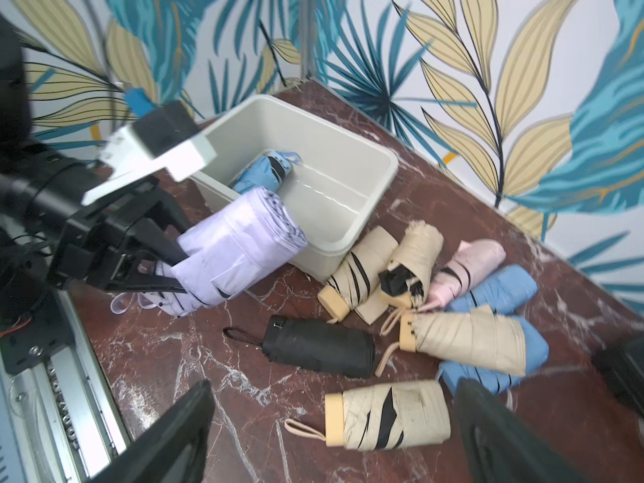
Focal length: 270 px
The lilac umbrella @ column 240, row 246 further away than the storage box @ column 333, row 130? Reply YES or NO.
NO

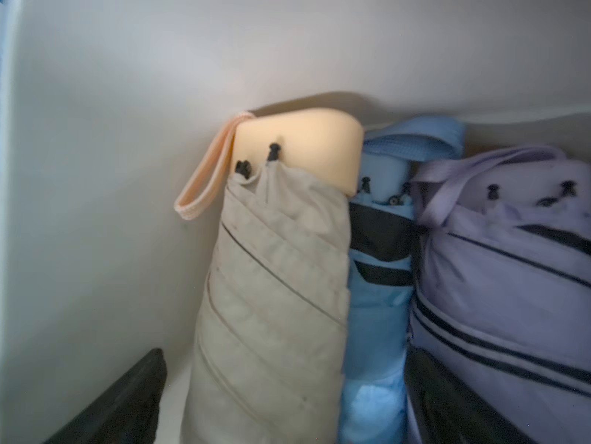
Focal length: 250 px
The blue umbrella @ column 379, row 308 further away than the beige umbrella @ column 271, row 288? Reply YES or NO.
YES

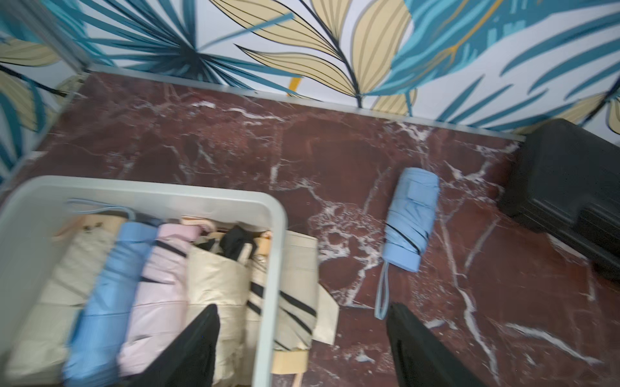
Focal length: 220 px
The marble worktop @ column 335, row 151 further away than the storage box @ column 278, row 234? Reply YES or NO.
YES

